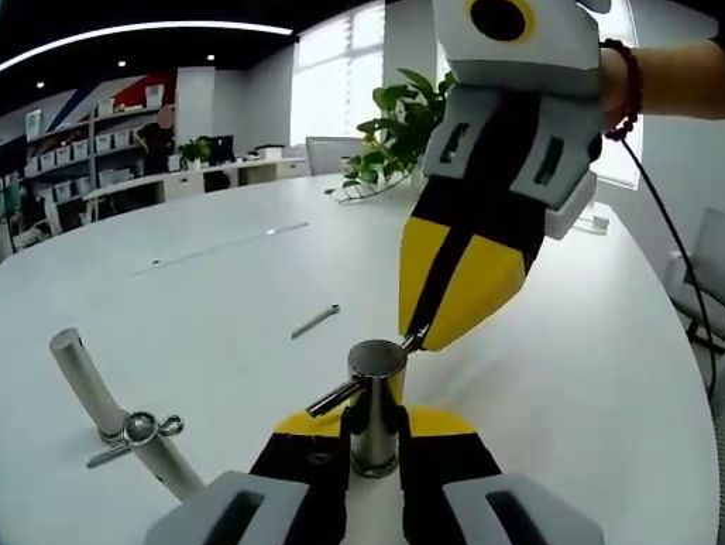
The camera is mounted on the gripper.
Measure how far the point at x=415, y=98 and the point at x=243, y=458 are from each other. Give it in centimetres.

approximately 81.0 centimetres

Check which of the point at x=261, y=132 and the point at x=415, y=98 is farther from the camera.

the point at x=261, y=132

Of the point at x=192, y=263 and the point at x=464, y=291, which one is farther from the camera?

the point at x=192, y=263

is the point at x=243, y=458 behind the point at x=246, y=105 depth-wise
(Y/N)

N

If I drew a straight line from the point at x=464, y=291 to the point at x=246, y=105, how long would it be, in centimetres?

approximately 609.2 centimetres

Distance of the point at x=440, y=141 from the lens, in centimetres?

approximately 12.6 centimetres

